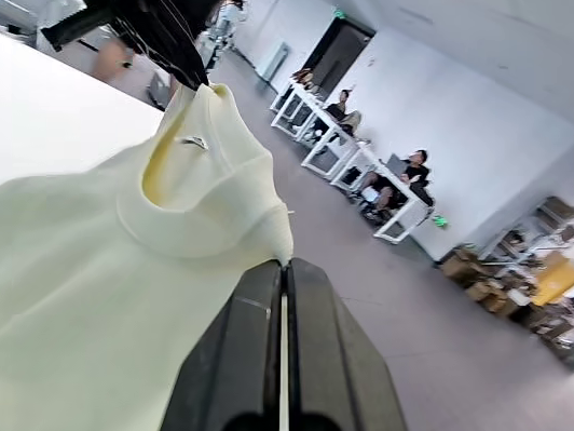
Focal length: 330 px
Input: the depth at the spot at (x=28, y=379)? Tell me briefly.
Output: Close to 17.8 centimetres.
Input: Quick one: depth of the spot at (x=292, y=267)? Tell me briefly.
Output: The camera is 8.5 centimetres from the spot at (x=292, y=267).
Input: Give the 3D distance separating the spot at (x=292, y=267) and the spot at (x=17, y=182). Tell me briefly.
Output: ~25.6 centimetres
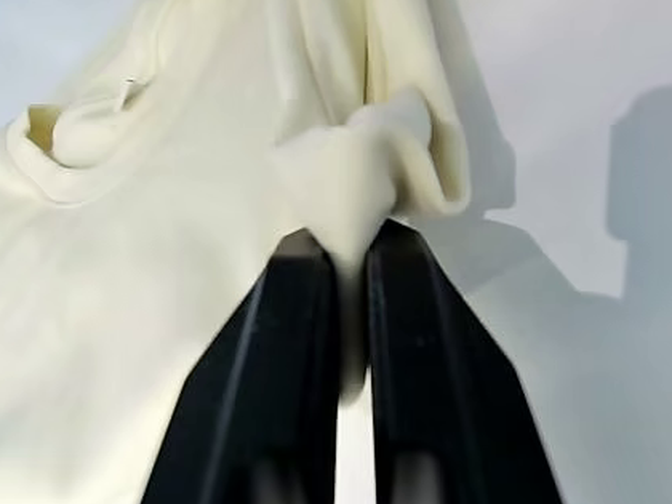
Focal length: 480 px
Input: the depth at the spot at (x=13, y=234)? Tell me briefly.
Output: Close to 27.4 centimetres.
Input: Quick one: depth of the spot at (x=168, y=52)? Tell me briefly.
Output: The camera is 24.6 centimetres from the spot at (x=168, y=52).
Input: Give the 3D distance separating the spot at (x=165, y=140) and the spot at (x=316, y=184). Tell me briefly.
Output: ~16.6 centimetres
